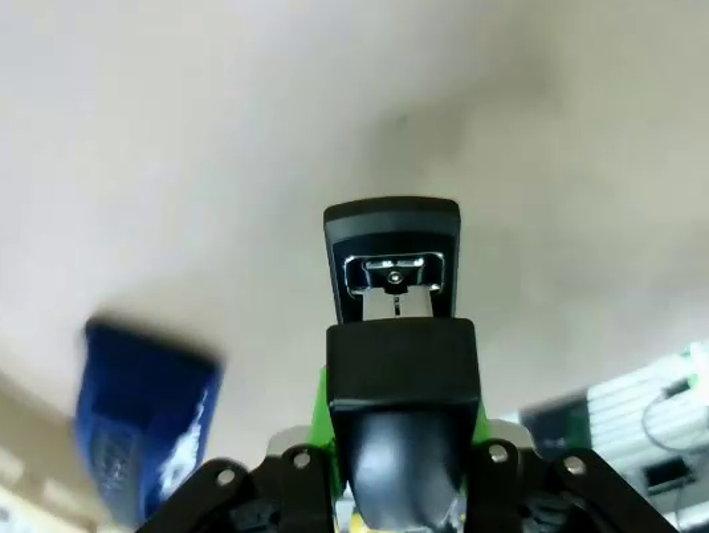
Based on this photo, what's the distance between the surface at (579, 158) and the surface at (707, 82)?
It's about 5.1 cm.
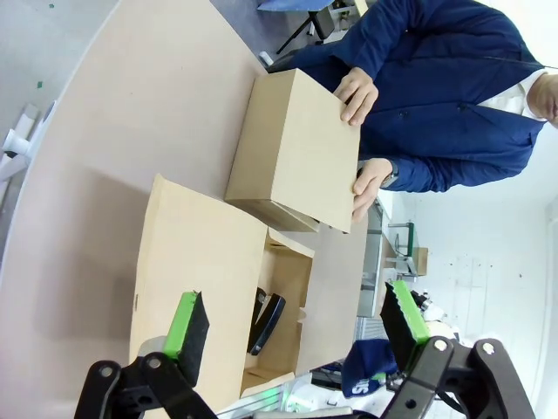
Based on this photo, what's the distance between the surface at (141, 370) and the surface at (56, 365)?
It's about 25.5 cm.
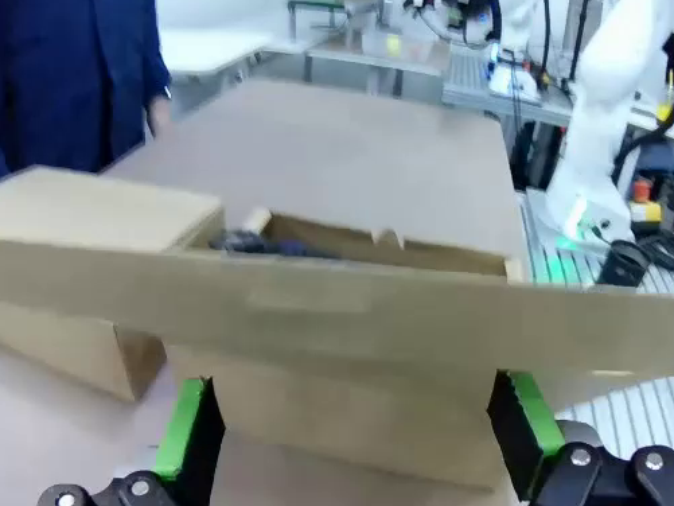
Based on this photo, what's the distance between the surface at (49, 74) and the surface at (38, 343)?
It's about 39.1 cm.
